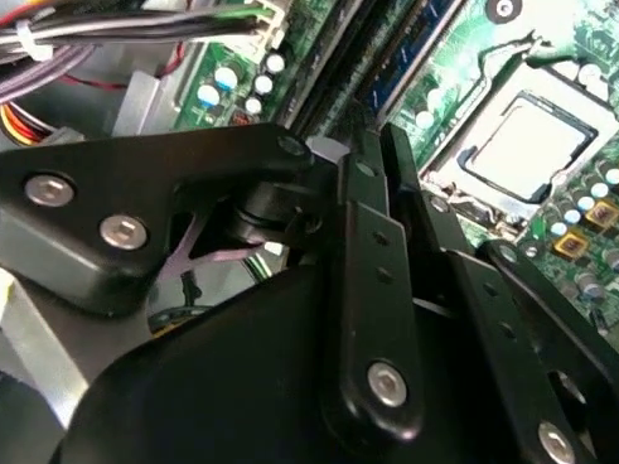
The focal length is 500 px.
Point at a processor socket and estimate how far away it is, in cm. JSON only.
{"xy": [538, 126], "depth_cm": 17.9}
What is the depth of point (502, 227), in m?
0.20
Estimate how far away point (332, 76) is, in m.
0.17
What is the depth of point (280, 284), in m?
0.08
